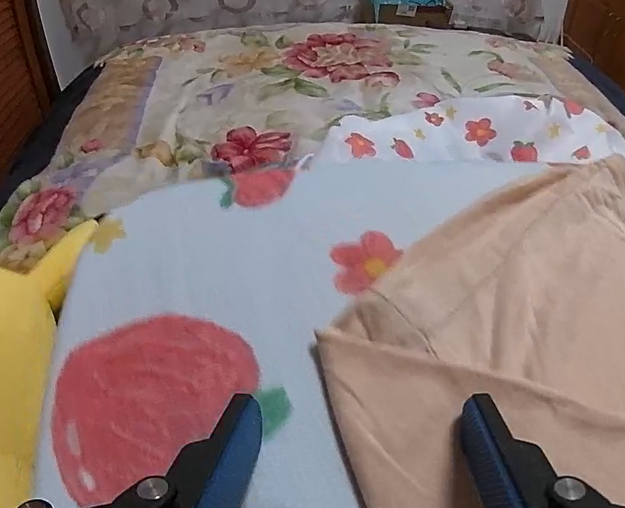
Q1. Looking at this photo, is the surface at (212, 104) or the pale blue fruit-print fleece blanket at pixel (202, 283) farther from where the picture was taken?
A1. the surface at (212, 104)

